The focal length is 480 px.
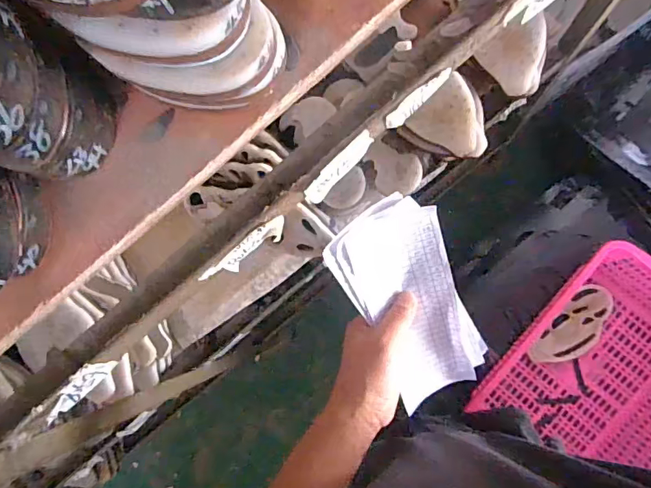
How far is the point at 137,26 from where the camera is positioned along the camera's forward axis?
288 mm

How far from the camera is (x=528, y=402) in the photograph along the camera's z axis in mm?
1109

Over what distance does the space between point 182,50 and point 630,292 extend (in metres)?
1.077

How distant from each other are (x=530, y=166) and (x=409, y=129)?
23.29 inches

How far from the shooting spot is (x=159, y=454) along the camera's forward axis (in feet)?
4.935

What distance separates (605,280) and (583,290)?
0.048m

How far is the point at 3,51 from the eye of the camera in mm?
258

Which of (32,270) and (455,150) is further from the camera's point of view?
(455,150)

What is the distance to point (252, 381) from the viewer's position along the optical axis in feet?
4.997

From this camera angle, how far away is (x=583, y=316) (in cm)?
108.5

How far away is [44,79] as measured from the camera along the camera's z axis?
296 mm

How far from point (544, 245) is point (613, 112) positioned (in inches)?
13.40

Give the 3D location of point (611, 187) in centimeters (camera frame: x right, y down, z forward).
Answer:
(68.2, -13.5, 113.9)

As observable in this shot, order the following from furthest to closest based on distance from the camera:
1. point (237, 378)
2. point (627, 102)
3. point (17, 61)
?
point (237, 378), point (627, 102), point (17, 61)

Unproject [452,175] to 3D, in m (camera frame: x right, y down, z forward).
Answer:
(0.324, -0.175, 1.222)

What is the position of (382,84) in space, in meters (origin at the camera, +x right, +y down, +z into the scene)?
(0.050, -0.140, 0.418)

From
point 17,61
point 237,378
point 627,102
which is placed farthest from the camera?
point 237,378

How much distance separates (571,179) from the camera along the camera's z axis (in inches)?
46.13

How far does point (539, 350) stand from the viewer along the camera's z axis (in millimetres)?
1101

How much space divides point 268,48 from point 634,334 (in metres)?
1.124

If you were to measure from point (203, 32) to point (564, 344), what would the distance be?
107.5cm

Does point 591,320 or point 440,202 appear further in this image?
point 440,202

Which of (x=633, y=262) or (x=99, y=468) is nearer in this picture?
(x=633, y=262)
